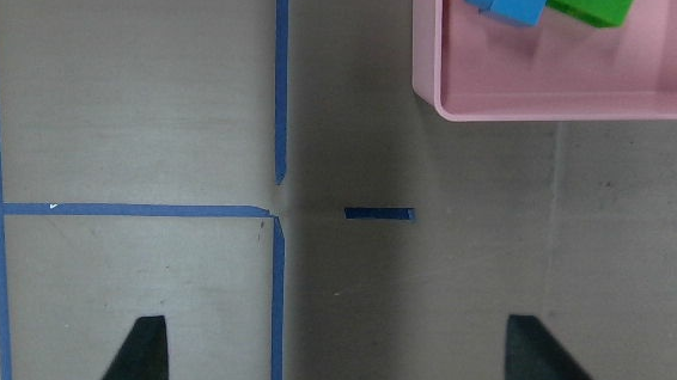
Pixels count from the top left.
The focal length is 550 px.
**Question:** Distance from the jaw tips to the box at (426, 14) along the approach axis? Roughly is fine.
**Answer:** 26 centimetres.

**Question:** Give the horizontal offset in the image from the fingertips to the box at (426, 14). Roughly is fine.
**Answer:** 8 centimetres right.

**Question:** Using the camera on my hand, how far up or down is the box at (426, 14) from where I point? Roughly is fine.
**Answer:** 11 centimetres up.

